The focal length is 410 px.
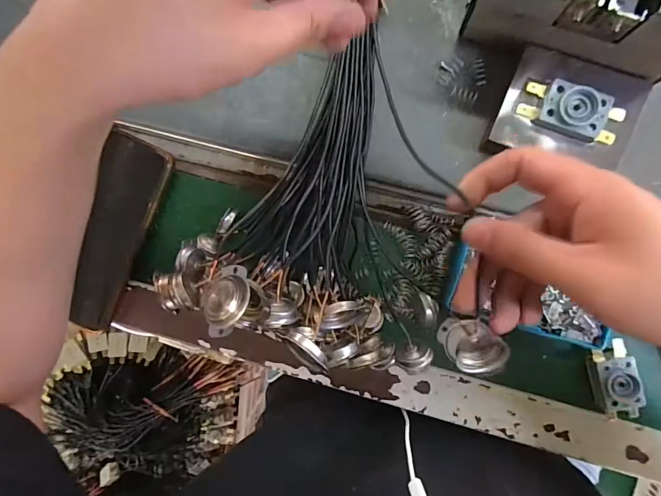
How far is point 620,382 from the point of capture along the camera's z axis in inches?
11.65

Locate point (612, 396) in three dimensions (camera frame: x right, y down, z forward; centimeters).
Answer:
(20.5, 10.8, 29.8)

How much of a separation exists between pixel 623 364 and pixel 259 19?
32.8 centimetres

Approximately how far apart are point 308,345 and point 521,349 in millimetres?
196

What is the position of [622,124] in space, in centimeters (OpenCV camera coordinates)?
(18.1, -7.7, 25.5)

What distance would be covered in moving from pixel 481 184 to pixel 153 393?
652 millimetres

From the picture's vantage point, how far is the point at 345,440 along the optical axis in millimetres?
522

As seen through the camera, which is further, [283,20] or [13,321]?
[13,321]

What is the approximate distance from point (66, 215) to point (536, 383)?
1.099 feet

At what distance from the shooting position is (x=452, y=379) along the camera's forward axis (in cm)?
32.6

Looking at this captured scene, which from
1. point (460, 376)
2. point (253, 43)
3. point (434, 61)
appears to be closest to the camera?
point (253, 43)

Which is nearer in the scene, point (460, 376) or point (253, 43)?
point (253, 43)

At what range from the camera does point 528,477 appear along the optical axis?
11.65 inches

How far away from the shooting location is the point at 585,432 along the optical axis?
1.035ft

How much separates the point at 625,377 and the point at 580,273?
0.590 feet

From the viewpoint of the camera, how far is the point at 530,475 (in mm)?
298

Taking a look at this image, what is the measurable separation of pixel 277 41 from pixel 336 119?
120 millimetres

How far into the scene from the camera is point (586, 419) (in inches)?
12.37

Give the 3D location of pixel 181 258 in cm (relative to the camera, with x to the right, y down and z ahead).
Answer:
(-10.4, 0.7, 28.5)

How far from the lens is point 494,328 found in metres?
0.216

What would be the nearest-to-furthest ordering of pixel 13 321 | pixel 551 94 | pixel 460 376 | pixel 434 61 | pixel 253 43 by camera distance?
pixel 253 43, pixel 13 321, pixel 551 94, pixel 434 61, pixel 460 376

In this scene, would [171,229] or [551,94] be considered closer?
[551,94]

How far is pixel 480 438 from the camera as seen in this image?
32.5cm
